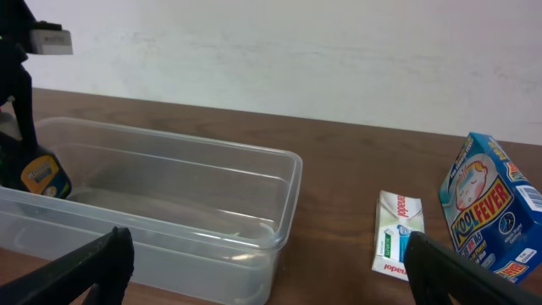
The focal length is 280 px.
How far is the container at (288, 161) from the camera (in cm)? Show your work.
True size: about 15.9 cm
Opposite edges: (135, 282), (159, 131)
Size in pixels = sqrt((159 - 135)^2 + (282 - 131)^2) = 153 px
Distance = focal length * true size / size in pixels = 280 * 15.9 / 153 = 29.1 cm
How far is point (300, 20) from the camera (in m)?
0.524
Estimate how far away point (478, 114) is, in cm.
55.0
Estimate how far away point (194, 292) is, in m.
0.247
